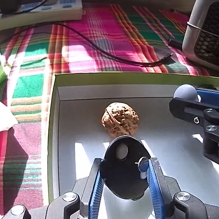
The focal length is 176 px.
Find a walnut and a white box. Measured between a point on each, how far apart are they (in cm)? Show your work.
Walnut: at (120, 121), depth ~ 13.9 cm
White box: at (181, 152), depth ~ 15.7 cm
Difference across the image ~ 6.5 cm
Depth difference = 15.7 - 13.9 = 1.8 cm
Distance = sqrt(difference across the image**2 + depth difference**2) = sqrt(6.5**2 + 1.8**2) = 6.7 cm
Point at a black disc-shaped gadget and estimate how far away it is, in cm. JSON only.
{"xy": [125, 171], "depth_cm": 10.8}
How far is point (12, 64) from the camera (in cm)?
19.2
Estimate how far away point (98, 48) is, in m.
0.229
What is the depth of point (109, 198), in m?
0.122
